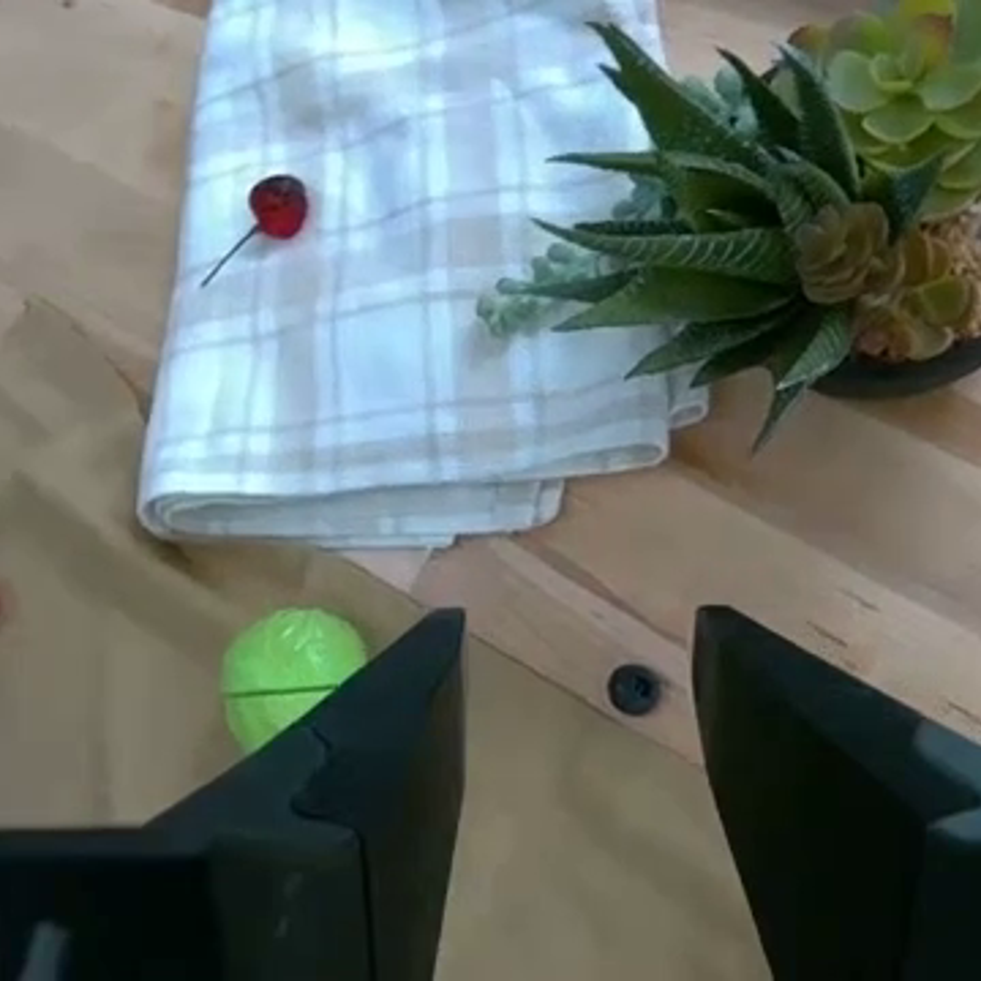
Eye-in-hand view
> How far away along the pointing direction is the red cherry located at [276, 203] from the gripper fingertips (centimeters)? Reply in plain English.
Depth-wise, along the approach, the red cherry located at [276, 203] lies in front of the fingers by 25.7 centimetres.
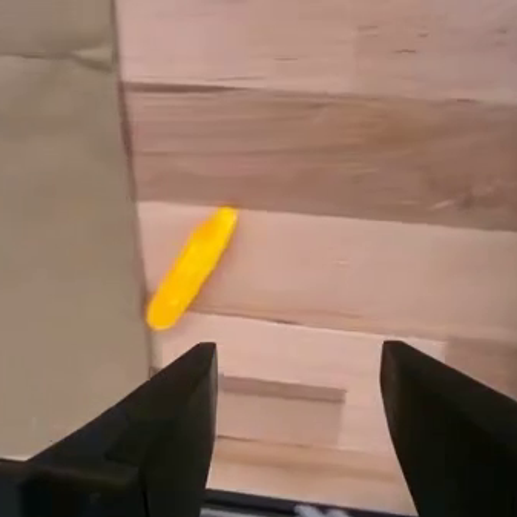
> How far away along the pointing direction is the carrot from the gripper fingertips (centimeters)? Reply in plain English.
Depth-wise, along the approach, the carrot lies in front of the fingers by 9.0 centimetres.
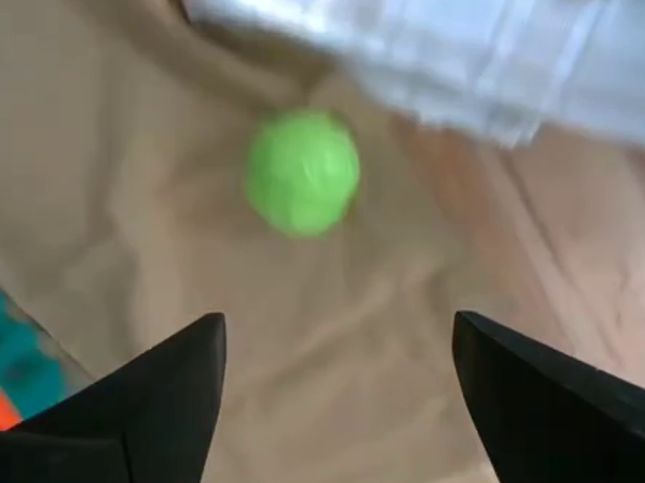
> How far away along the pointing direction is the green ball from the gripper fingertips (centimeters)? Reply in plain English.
Depth-wise, along the approach, the green ball lies in front of the fingers by 9.2 centimetres.
